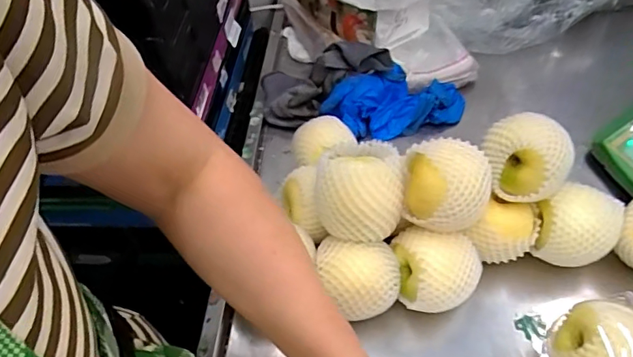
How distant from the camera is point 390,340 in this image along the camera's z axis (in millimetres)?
500

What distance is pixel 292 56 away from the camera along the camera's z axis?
865 mm

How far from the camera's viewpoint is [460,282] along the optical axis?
0.47 metres

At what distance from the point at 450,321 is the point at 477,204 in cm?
14.1

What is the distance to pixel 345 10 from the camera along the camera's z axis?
0.68 meters

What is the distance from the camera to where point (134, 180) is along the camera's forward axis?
31.5 centimetres

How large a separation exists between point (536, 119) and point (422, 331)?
24.7cm

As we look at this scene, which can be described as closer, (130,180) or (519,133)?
(130,180)

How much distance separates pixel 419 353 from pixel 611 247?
0.23 m

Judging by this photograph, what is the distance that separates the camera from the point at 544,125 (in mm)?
467

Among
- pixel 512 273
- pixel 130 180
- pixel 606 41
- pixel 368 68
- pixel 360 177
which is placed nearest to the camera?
pixel 130 180

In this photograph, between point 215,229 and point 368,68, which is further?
point 368,68

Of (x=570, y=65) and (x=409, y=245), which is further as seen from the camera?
(x=570, y=65)

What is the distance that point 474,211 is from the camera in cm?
45.7

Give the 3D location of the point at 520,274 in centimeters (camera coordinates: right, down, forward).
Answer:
(22.8, 10.7, 53.0)

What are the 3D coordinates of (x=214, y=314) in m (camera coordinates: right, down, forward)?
(-0.108, 0.144, 0.509)

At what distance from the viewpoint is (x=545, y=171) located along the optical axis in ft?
1.51

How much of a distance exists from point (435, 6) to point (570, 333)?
52.3 cm

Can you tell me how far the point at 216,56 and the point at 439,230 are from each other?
447mm

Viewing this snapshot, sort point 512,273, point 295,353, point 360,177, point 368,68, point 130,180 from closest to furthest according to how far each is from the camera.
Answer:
point 130,180
point 295,353
point 360,177
point 512,273
point 368,68

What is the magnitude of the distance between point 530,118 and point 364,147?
0.17m

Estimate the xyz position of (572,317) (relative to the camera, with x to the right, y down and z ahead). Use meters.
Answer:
(0.234, 0.127, 0.433)

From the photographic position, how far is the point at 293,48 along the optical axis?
86.9 cm
